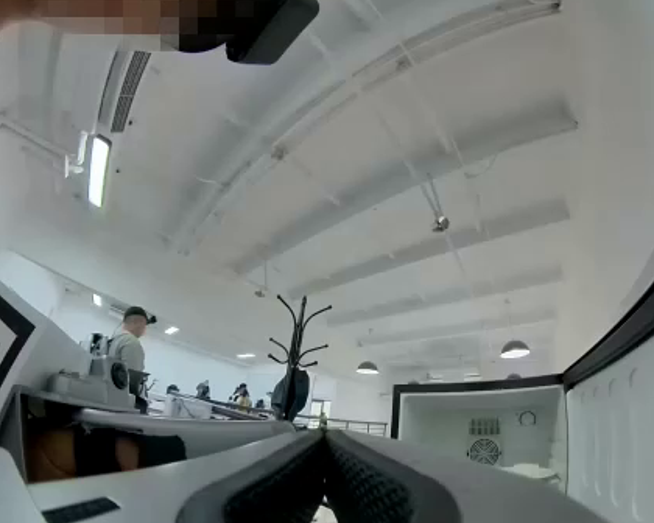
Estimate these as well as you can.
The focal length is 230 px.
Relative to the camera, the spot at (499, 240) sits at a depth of 3.57 m.
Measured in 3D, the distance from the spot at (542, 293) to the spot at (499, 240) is 1.92 m.
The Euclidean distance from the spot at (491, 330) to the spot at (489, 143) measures 4.61 m.
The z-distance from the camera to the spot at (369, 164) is 3.13 m.
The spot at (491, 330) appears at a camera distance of 5.10 m.
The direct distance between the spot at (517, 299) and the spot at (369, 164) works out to 4.25 m.
